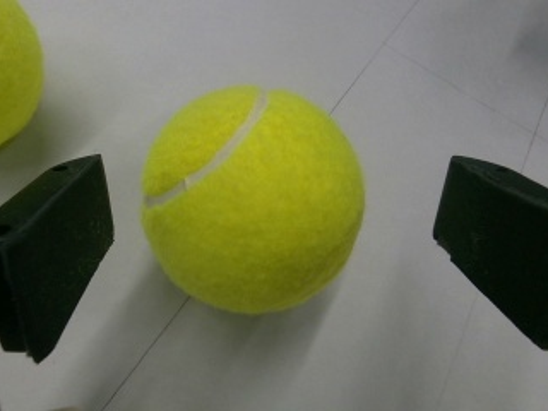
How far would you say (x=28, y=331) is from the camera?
0.063 m

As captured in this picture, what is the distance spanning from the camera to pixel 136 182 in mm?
143

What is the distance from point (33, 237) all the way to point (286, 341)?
92mm

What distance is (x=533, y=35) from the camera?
245mm

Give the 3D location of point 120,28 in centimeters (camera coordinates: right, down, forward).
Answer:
(-7.4, -8.6, 17.5)

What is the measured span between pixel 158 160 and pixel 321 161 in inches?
1.60

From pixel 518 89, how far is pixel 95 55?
0.739 ft

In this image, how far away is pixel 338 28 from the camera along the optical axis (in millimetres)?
208

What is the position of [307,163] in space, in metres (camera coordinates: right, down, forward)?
(0.008, -0.010, 0.087)

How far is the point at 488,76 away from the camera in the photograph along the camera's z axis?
217 millimetres

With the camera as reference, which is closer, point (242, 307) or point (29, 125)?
point (242, 307)

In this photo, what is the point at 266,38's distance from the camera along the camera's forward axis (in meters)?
0.192

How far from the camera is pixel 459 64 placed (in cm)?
21.7

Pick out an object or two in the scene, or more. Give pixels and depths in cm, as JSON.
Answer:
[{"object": "white counter", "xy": [435, 77], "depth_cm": 20.7}]

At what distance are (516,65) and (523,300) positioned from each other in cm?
20.5

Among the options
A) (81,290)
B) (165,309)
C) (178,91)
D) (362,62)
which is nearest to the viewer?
(81,290)

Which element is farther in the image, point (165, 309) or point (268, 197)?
point (165, 309)

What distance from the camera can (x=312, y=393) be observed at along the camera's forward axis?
125mm
